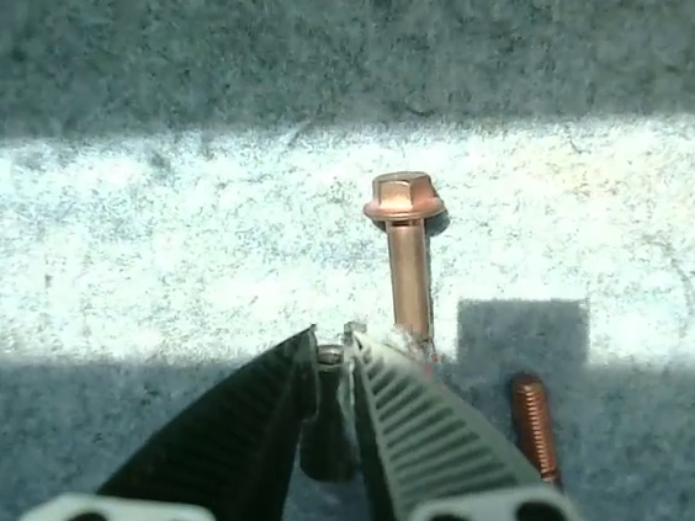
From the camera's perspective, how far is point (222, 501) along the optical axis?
3.22 inches

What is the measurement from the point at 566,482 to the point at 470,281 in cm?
7.0

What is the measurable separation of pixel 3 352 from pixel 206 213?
0.072 meters

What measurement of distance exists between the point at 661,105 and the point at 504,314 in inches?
2.70

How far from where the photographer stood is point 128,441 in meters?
0.164

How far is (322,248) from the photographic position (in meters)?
0.154

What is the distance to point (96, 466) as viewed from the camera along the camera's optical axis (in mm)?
165

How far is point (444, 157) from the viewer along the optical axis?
0.150 metres

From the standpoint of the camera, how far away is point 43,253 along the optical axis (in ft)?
0.498

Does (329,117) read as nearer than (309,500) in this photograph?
Yes

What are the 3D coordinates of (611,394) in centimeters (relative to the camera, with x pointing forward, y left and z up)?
(16.5, -7.7, -3.9)

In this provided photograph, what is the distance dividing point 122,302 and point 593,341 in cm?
13.4

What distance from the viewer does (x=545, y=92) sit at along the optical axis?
148mm

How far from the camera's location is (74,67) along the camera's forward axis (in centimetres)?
14.3

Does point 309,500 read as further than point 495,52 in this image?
Yes

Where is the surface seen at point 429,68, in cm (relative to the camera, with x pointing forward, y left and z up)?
(14.6, -2.1, 5.0)

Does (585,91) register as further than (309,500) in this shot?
No

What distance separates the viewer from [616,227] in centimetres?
15.5

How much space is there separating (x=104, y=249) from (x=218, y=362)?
45 millimetres

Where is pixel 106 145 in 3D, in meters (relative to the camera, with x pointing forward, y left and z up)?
(0.147, 0.064, 0.030)

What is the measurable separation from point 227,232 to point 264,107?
1.37 inches
